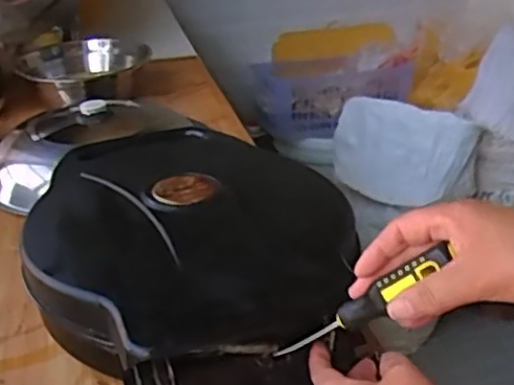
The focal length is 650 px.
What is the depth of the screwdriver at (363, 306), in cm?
43.7
